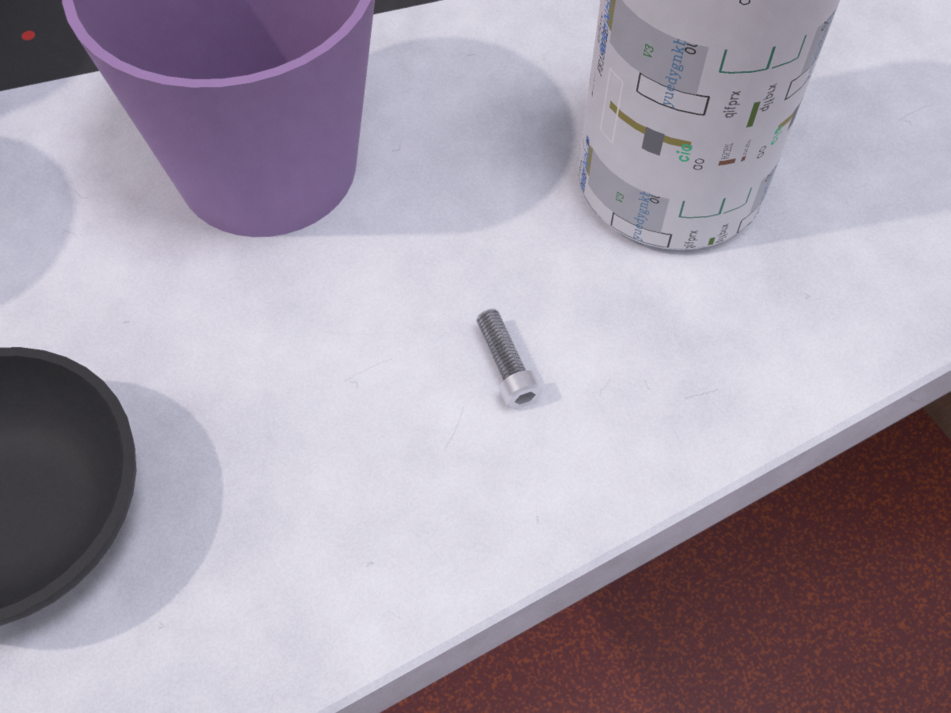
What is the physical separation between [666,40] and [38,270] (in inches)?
8.56

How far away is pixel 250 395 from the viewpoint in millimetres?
338

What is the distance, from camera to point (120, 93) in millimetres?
309

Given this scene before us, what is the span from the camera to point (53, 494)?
0.316 metres

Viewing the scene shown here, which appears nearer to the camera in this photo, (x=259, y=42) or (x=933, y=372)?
(x=933, y=372)

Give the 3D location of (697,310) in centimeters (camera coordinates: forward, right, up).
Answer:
(35.5, 7.3, 1.5)

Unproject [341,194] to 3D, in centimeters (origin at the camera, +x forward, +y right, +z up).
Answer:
(37.4, -4.6, 5.6)

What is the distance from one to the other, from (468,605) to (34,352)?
14.5 cm

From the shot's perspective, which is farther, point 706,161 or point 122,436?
point 706,161

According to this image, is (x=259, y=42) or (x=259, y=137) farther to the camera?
(x=259, y=42)

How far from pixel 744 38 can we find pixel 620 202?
0.082 meters

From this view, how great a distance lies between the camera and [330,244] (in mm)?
368

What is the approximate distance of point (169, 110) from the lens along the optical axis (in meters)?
0.302

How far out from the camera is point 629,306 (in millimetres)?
356

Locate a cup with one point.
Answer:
(244, 126)

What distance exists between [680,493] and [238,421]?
0.136m

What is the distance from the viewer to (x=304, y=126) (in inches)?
12.56

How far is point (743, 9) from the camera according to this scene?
27.4 centimetres
